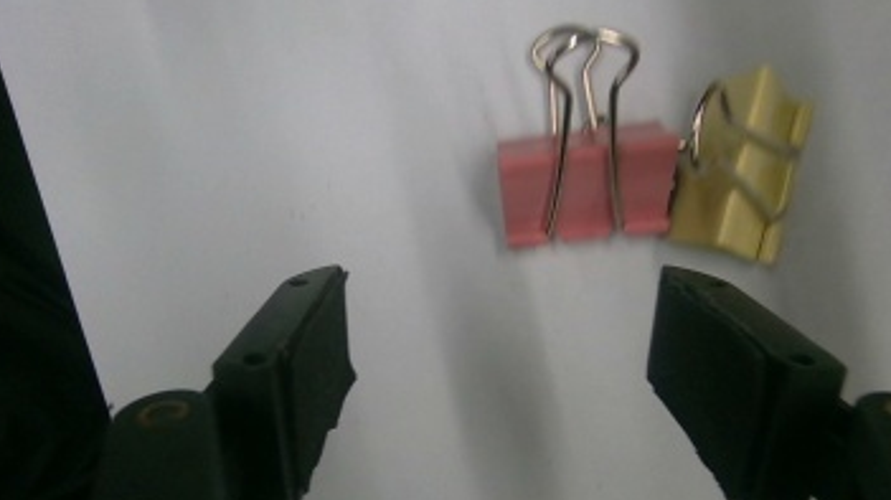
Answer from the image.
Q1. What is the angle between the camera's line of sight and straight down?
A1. Approx. 5 deg

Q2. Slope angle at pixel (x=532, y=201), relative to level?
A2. Approx. 44 deg

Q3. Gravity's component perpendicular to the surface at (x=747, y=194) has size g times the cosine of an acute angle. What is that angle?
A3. Approx. 40 deg

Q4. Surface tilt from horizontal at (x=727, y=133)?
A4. Approx. 70 deg

